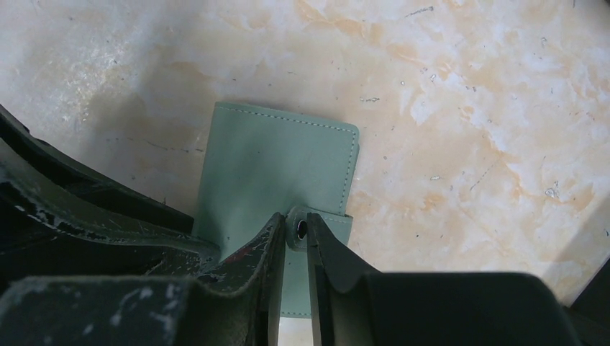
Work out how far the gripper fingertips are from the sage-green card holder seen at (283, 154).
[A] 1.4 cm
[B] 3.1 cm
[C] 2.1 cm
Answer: B
